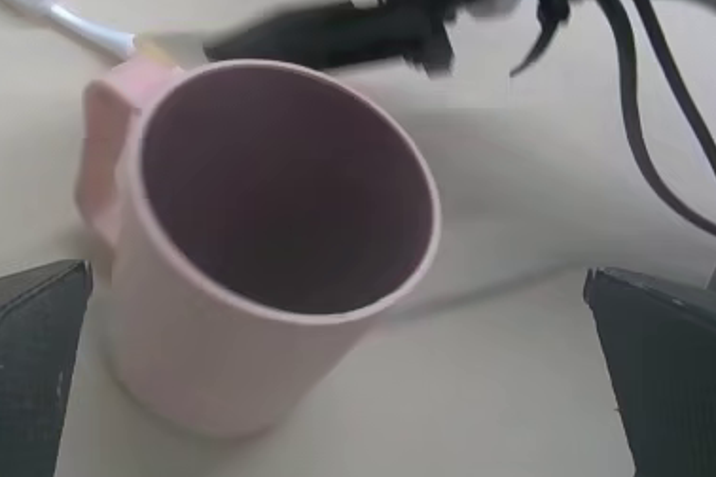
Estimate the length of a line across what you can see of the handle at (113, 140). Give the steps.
True size ≈ 6.0 cm
Opposite edges: (84, 220), (144, 57)
Size in pixels = √((144 − 84)² + (220 − 57)²) = 174 px
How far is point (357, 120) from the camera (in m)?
0.21
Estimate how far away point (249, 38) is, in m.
0.27
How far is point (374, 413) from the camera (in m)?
0.27
